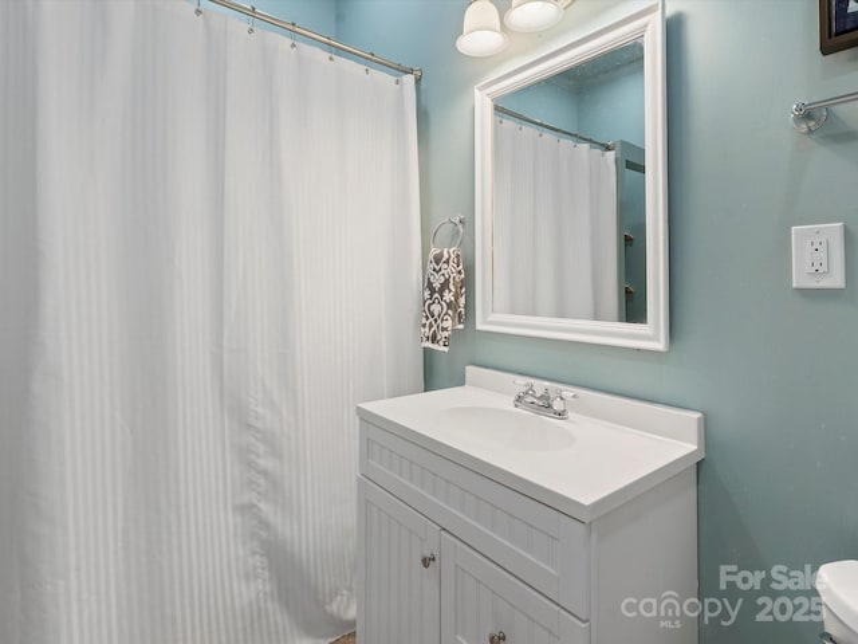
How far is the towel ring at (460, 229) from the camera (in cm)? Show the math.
Edges: (432, 232), (464, 232)
True span ≈ 12.0 cm
Span in pixels = 464 - 432 = 32 px
Focal length ≈ 470 px
Distance from the camera = focal length × true span / span in pixels = 470 × 12.0 / 32 = 176.2 cm
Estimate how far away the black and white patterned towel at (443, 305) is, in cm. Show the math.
Edges: (443, 248), (443, 351)
True span ≈ 37.0 cm
Span in pixels = 351 - 248 = 103 px
Distance from the camera = focal length × true span / span in pixels = 470 × 37.0 / 103 = 168.8 cm
